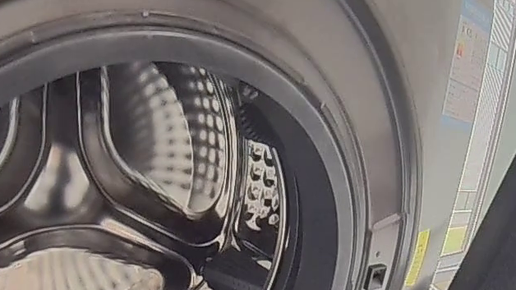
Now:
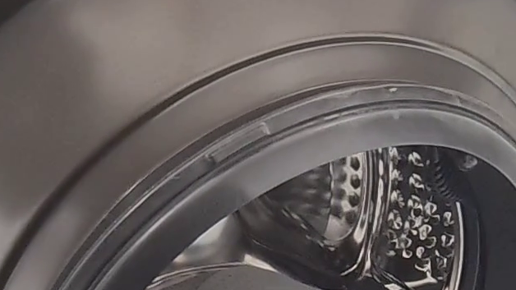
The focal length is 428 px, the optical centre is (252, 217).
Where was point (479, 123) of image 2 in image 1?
[238, 50]
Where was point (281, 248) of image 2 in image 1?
[141, 216]
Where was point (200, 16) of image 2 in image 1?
out of view
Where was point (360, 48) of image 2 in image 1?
out of view
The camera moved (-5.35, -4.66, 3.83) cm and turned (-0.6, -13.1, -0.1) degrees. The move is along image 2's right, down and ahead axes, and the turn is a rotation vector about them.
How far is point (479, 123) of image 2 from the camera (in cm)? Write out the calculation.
In image 1: (238, 50)
Lens distortion: too large to triangulate
Estimated depth ~ 16.7 cm
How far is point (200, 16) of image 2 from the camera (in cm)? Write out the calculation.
In image 1: out of view, so can't triangulate
Estimated depth ~ 11.4 cm
